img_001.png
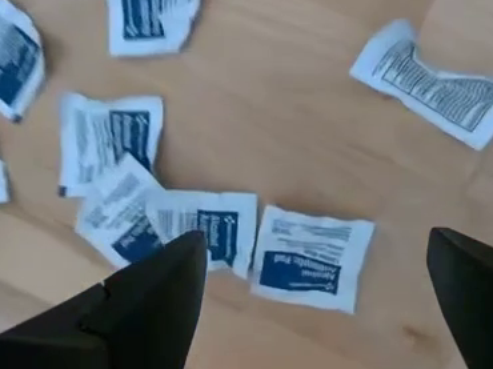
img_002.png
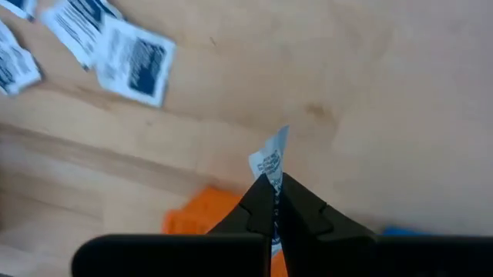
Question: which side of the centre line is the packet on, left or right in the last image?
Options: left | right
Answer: left

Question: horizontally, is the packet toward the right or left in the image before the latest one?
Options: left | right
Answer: right

